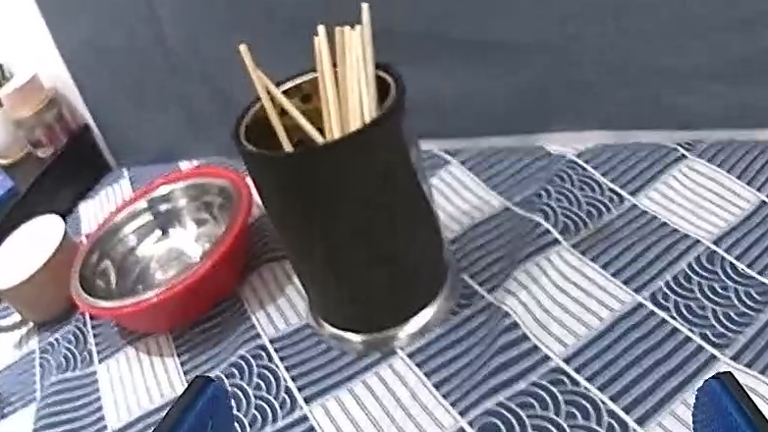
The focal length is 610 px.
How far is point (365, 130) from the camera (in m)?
0.323
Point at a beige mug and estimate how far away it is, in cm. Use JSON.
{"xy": [27, 273], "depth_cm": 45.2}
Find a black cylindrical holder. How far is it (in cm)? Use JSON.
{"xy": [350, 211], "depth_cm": 34.5}
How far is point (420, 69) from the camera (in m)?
0.534
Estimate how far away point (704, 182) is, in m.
0.474
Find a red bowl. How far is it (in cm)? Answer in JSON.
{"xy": [170, 250], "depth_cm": 51.0}
